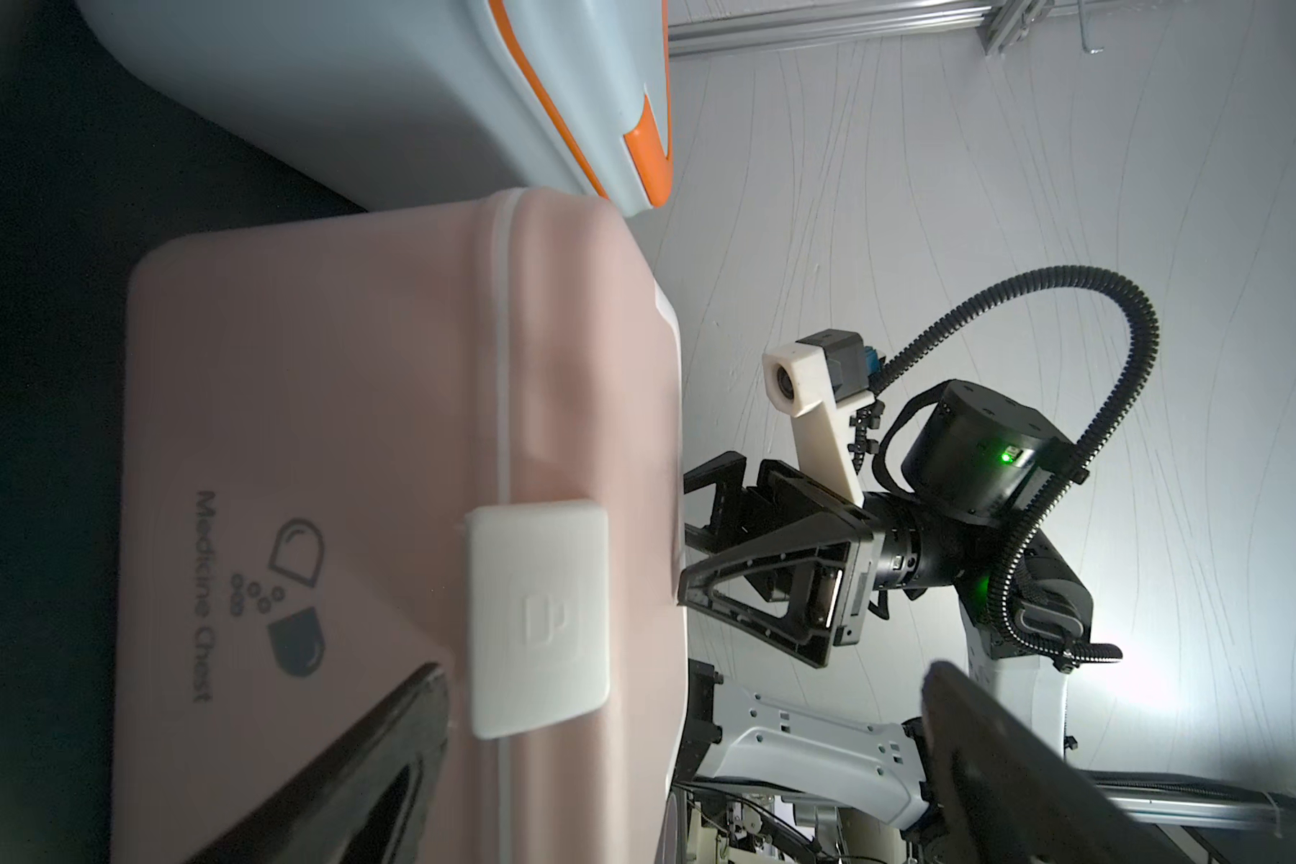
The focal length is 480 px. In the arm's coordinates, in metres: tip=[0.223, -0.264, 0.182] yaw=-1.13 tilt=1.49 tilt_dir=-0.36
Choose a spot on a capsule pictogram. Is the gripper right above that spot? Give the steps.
Capsule pictogram: at (296, 598)
Going straight down, the gripper lands at: (480, 689)
Gap right in the picture ≈ 0.018 m, ignoring height (the point only appears left of the landing spot because of the viewpoint)
Gap up in the picture ≈ 0.016 m
Picture right, in the arm's axes = (cos(yaw), sin(yaw)) = (cos(-1.13), sin(-1.13)) = (0.427, -0.904)
Picture up, in the arm's axes = (-sin(yaw), cos(yaw)) = (0.904, 0.427)
Move = gap right · picture right + gap up · picture up = 0.018 · (0.427, -0.904) + 0.016 · (0.904, 0.427) = (0.022, -0.009) m
Goal = tip + move = (0.223, -0.264) + (0.022, -0.009) = (0.245, -0.273) m
Distance to move = √(0.022² + (-0.009)²) = 0.024 m
Lined up (within 0.02 m)? 0.024 ≥ 0.02, so no
